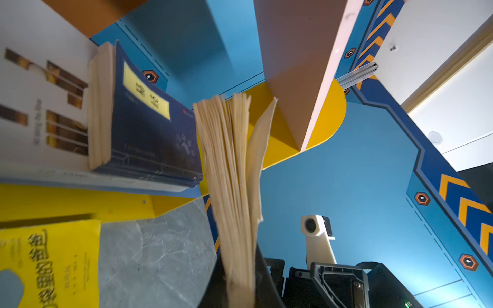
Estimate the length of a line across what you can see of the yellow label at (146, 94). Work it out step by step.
True size ≈ 8.4 cm
Edge pixels: (123, 72), (170, 116)
Apparent size = sqrt((170 - 123)^2 + (116 - 72)^2) = 64 px
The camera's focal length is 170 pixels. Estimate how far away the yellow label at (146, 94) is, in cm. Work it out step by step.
Distance = focal length * true size / apparent size = 170 * 8.4 / 64 = 22.3 cm
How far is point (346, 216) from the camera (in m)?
0.668
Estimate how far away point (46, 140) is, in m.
0.136
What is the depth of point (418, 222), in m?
0.606
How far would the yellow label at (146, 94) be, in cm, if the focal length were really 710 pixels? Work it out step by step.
Distance = focal length * true size / apparent size = 710 * 8.4 / 64 = 93.2 cm
